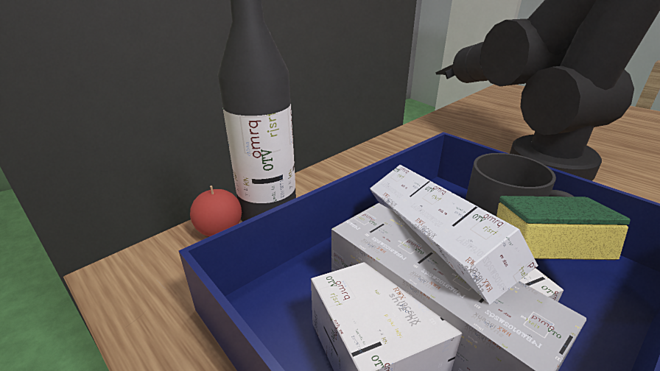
Distance from the point at x=622, y=9 to the box @ x=459, y=232? A rough figure will do. Reply in plain English. Answer: About 39 cm apart.
Distance from the point at x=647, y=188 to the sponge @ x=566, y=227? A rough figure will do. Reply in plain English. Answer: About 36 cm apart.
Distance from the point at x=149, y=316 to the point at x=284, y=271? A rough figure will do. Reply in plain English. Answer: About 13 cm apart.
Distance from the point at x=155, y=237 to the point at x=170, y=202? A rough figure will do. Reply in plain English. Answer: About 39 cm apart.
please estimate depth for the box @ x=459, y=232
A rough figure will do. Reply in plain English. Answer: Depth: 27 cm.
Identify the one closer to the camera: the sponge @ x=566, y=227 or the point at x=622, y=9. Reply in plain English. Answer: The sponge @ x=566, y=227, I think.
between the point at x=647, y=188 and the point at x=284, y=271 which is further from camera
Reply in plain English. Answer: The point at x=647, y=188 is deeper.
